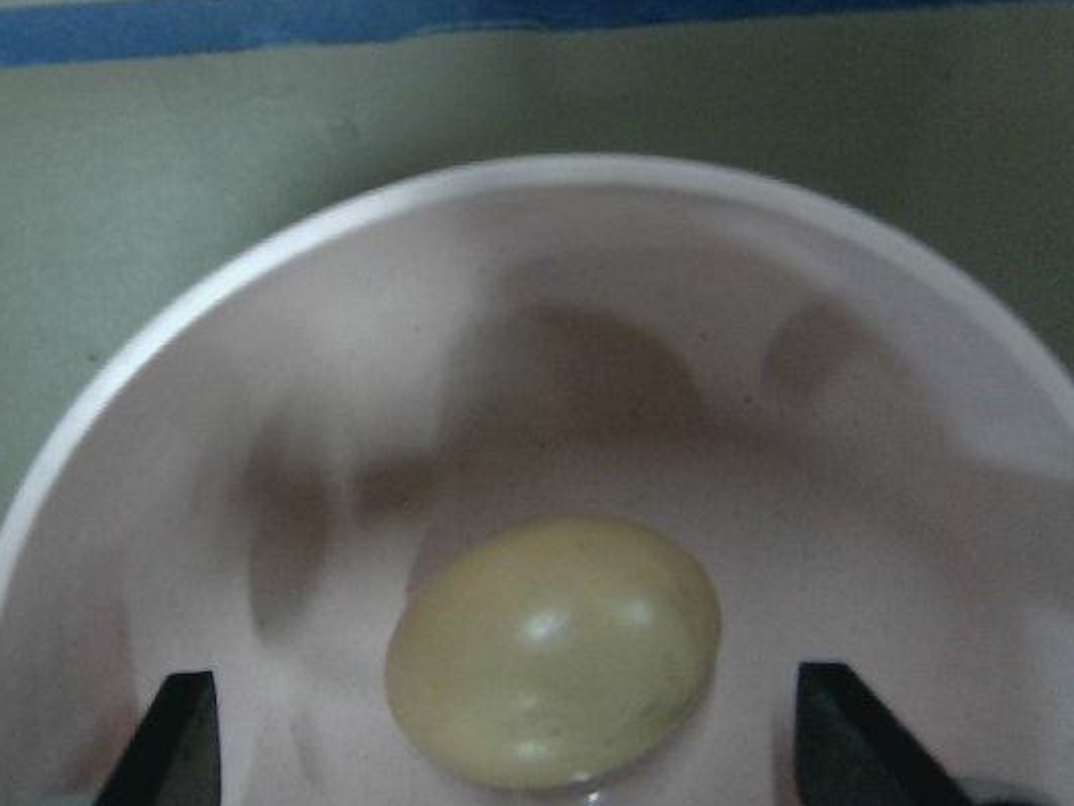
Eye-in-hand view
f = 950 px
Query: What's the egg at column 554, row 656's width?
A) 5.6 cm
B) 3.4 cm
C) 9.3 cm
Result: A) 5.6 cm
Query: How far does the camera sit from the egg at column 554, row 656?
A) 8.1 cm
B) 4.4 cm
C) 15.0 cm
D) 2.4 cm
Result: C) 15.0 cm
